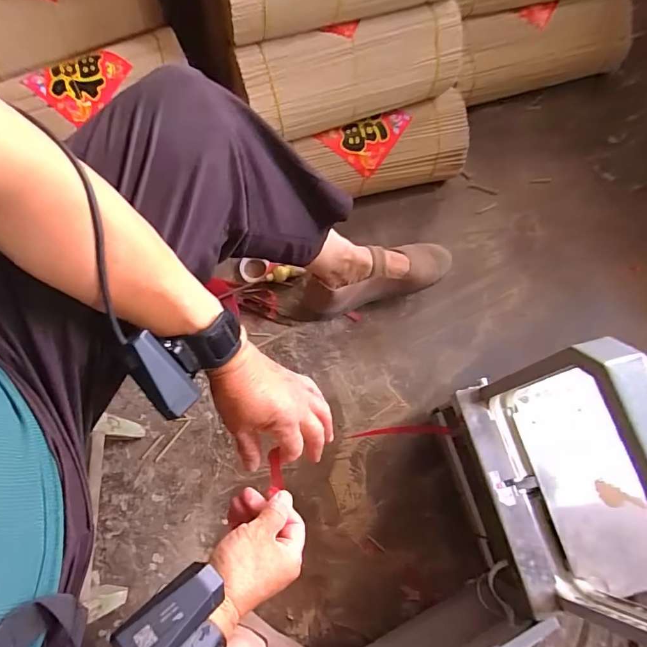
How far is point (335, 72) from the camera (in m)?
0.583
